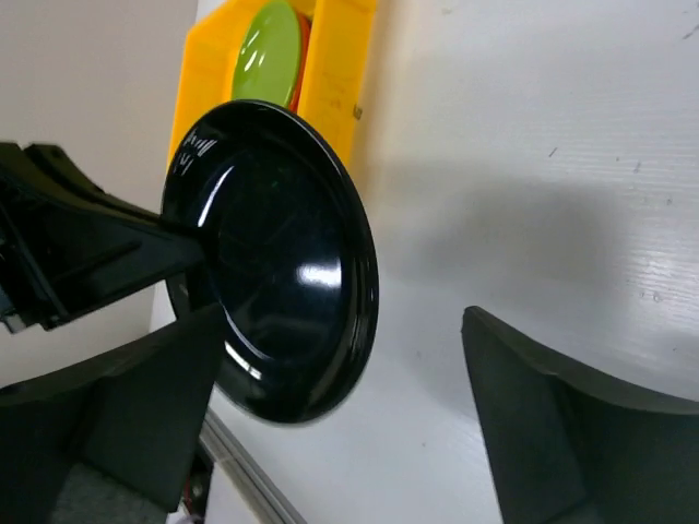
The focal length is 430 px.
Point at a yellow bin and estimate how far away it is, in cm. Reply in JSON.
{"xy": [341, 22], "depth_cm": 36.0}
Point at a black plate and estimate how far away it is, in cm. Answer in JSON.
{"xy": [270, 201], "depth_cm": 19.9}
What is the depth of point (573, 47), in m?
0.244
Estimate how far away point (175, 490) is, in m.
0.108
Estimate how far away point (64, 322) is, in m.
0.225
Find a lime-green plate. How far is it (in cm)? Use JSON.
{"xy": [265, 75], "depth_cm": 44.5}
